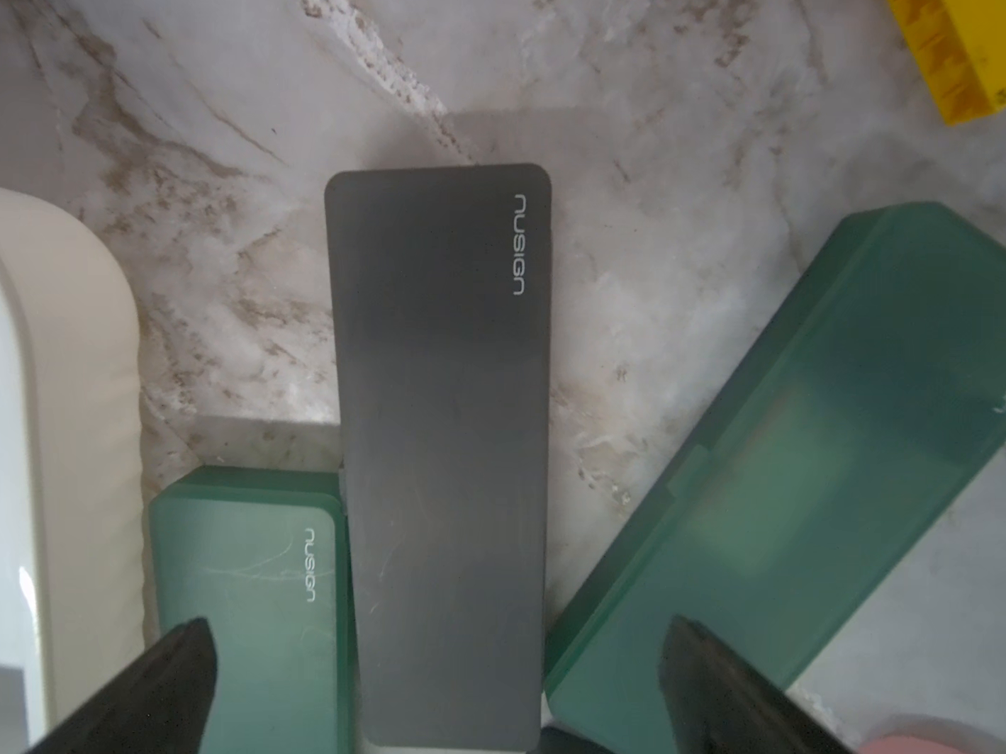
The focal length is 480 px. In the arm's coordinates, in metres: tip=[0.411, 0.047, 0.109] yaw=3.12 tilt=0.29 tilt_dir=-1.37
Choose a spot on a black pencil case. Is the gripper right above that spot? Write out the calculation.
Black pencil case: at (442, 454)
Going straight down, the gripper lands at: (457, 494)
Gap right in the image ≈ -0.005 m
Gap up in the image ≈ 0.014 m
Image right, in the arm's axes = (cos(yaw), sin(yaw)) = (cos(3.12), sin(3.12)) = (-1.000, 0.022)
Image up, in the arm's axes = (-sin(yaw), cos(yaw)) = (-0.022, -1.000)
Move = gap right × image right + gap up × image up = -0.005 × (-1.000, 0.022) + 0.014 × (-0.022, -1.000) = (0.005, -0.014) m
Goal = tip + move = (0.411, 0.047) + (0.005, -0.014) = (0.416, 0.033) m
Length of the move = √(0.005² + (-0.014)²) = 0.015 m
Lined up (within 0.02 m)? 0.015 < 0.02, so yes
